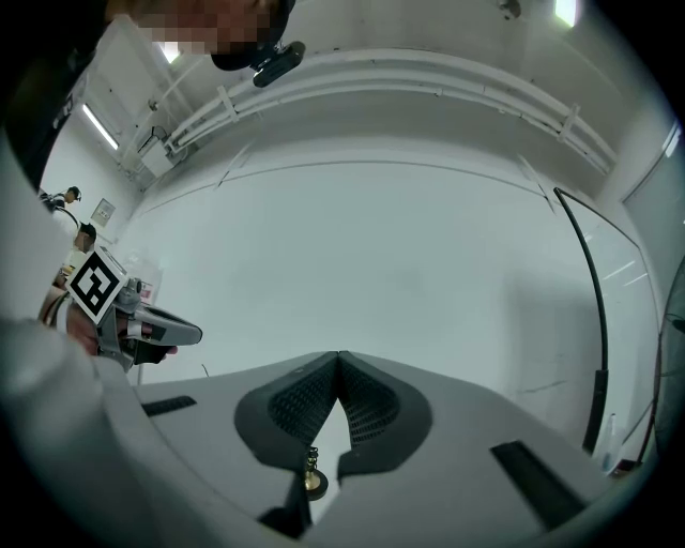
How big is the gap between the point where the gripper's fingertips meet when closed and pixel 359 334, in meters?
0.427

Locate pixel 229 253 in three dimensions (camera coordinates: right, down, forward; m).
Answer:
(-0.594, -0.100, 0.746)

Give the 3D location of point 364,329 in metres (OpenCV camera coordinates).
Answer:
(0.069, 0.185, 0.507)

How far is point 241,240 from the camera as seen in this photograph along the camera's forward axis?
2.522 ft

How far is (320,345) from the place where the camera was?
50.6cm

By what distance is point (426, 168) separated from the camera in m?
0.805

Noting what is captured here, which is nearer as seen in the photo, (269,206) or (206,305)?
(206,305)

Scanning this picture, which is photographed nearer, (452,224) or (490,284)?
(490,284)

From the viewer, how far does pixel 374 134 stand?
1.097 m

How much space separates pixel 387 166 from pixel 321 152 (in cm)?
53.1

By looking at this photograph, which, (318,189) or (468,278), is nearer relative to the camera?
(468,278)

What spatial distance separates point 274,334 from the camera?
541 millimetres

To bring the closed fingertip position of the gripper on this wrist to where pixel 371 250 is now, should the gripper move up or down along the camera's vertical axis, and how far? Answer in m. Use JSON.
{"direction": "up", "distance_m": 0.136}

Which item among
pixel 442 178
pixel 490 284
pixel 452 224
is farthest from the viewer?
pixel 442 178

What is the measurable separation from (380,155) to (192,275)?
1.371m

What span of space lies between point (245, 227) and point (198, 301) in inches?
18.31

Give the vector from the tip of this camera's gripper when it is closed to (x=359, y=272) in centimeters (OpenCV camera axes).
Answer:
(6.6, -5.2, 48.6)

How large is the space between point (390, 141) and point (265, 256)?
120.1 centimetres

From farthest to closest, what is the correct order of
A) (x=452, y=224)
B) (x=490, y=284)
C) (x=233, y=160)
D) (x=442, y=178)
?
(x=233, y=160) → (x=442, y=178) → (x=452, y=224) → (x=490, y=284)

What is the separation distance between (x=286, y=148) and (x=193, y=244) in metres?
1.099

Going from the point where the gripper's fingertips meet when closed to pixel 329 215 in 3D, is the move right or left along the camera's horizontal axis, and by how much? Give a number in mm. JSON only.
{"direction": "left", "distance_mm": 58}

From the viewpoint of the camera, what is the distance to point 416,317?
49.5 centimetres

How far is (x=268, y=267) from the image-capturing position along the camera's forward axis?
0.667 meters

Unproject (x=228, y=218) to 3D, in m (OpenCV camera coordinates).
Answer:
(-0.725, -0.338, 0.876)

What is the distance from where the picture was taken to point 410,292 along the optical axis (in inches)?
20.94

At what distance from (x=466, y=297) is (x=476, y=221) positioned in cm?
39.3

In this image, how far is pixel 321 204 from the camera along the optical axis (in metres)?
0.777
